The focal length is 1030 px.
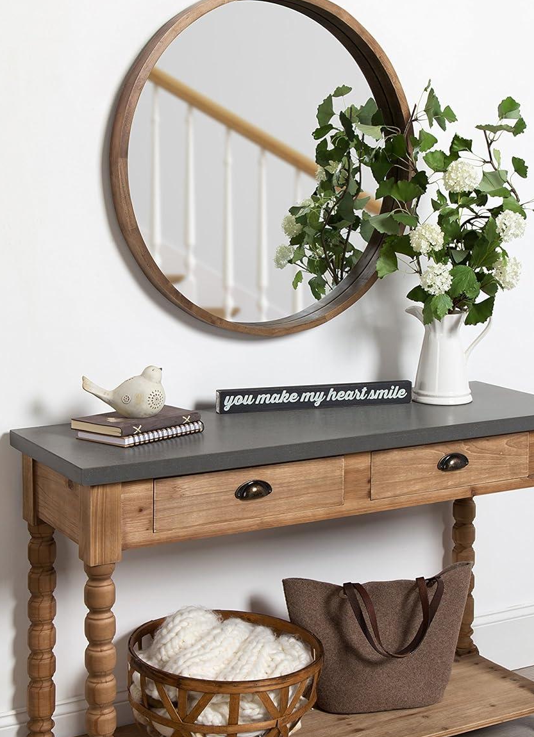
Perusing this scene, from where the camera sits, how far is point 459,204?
2.37 m

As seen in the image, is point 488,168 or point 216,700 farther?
point 488,168

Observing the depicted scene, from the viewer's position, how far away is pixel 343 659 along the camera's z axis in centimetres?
238

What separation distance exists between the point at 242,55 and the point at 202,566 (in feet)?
3.94

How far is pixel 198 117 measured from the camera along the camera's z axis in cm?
235

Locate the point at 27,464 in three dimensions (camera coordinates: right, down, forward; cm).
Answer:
(-51, 20, 218)

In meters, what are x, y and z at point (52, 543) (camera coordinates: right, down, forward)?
(-0.46, 0.38, 2.22)

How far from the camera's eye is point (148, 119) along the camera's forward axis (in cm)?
229

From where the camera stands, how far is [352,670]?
2.38 metres

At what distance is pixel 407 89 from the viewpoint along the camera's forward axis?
8.60 feet

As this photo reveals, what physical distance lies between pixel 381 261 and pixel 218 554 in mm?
803

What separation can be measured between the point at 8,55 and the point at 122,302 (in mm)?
560

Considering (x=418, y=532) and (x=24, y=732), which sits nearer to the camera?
(x=24, y=732)

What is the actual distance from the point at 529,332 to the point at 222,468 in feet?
4.20

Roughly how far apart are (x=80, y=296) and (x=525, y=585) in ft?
5.20

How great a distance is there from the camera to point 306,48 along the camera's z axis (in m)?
2.46

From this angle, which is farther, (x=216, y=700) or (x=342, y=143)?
(x=342, y=143)

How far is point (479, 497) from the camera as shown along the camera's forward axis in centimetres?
289

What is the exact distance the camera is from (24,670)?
2.31 metres

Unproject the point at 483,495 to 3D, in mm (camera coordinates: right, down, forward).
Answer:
(519, 304, 2457)

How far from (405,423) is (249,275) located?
52 cm
